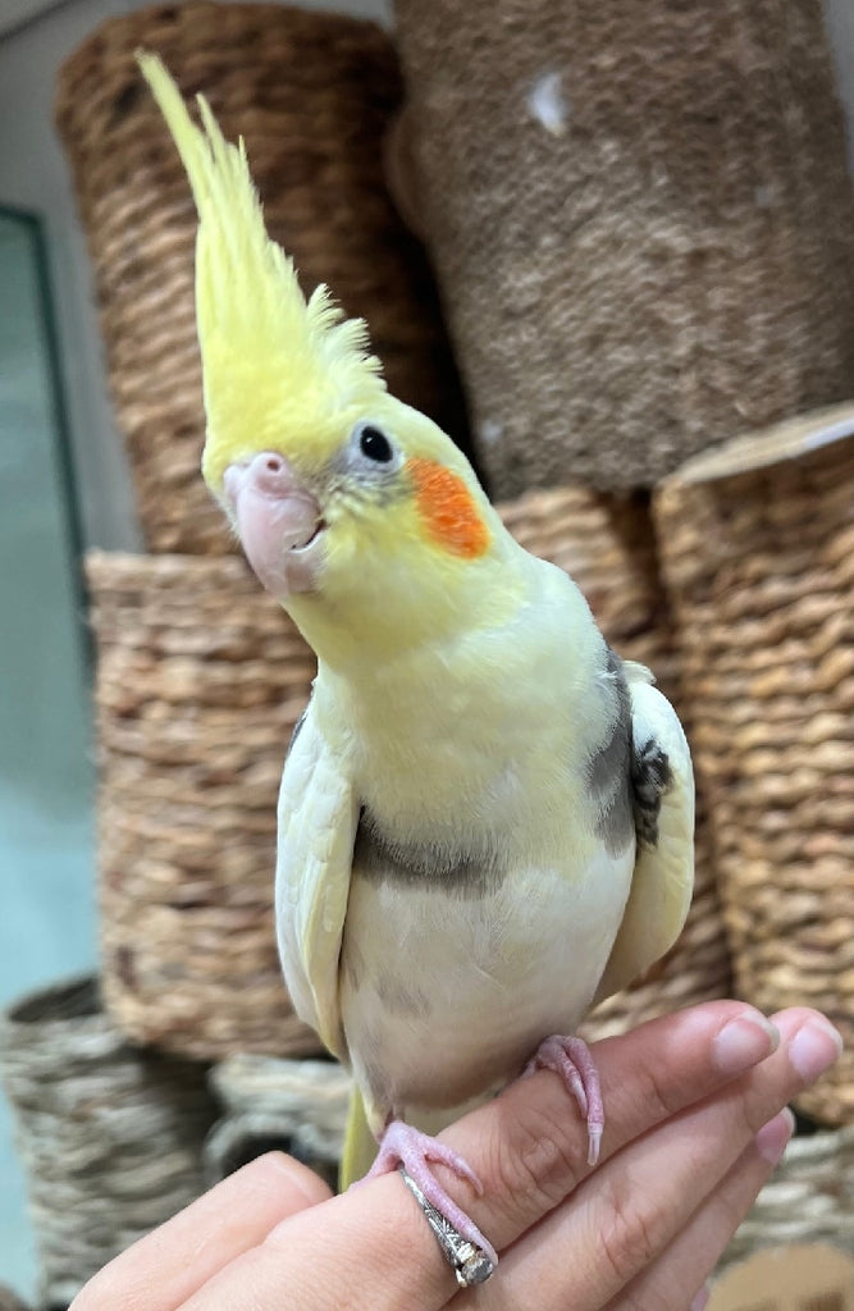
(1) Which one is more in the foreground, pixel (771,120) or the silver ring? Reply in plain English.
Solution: Between pixel (771,120) and the silver ring, the one more in the foreground is the silver ring.
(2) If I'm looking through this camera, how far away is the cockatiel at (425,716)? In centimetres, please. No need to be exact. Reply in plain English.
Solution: From the lens, the cockatiel at (425,716) is about 21 centimeters away.
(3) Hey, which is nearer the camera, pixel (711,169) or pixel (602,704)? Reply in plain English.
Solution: Of pixel (711,169) and pixel (602,704), the camera is closer to pixel (602,704).
